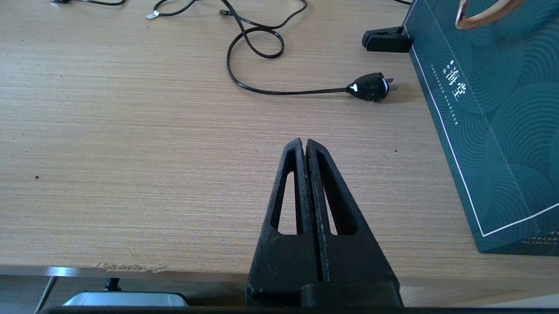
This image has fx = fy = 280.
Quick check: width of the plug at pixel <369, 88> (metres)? Roughly 0.042 m
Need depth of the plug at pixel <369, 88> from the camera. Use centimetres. Roughly 33.2 cm
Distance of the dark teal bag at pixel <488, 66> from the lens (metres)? Roughly 0.258 m
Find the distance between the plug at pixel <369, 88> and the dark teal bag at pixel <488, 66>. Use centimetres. Roughly 11.4 cm
